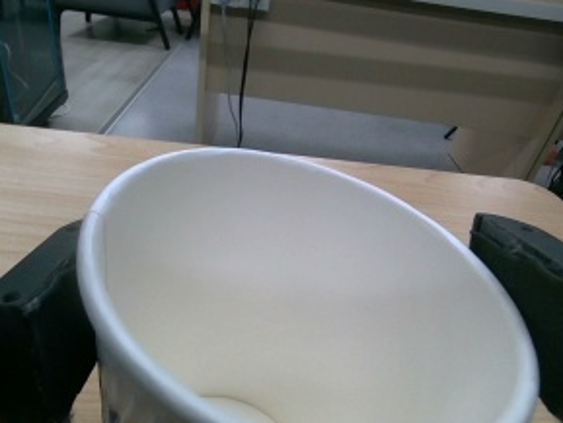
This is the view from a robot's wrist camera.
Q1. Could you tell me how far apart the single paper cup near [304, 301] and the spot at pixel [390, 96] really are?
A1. 1.399 m

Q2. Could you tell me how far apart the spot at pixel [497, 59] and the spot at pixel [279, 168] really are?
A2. 1.489 m

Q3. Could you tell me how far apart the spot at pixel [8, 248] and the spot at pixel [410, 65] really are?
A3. 1.355 m

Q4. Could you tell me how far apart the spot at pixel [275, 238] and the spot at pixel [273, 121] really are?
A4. 2.079 m

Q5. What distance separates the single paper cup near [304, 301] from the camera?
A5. 0.108 m

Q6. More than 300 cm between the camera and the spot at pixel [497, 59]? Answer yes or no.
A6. no

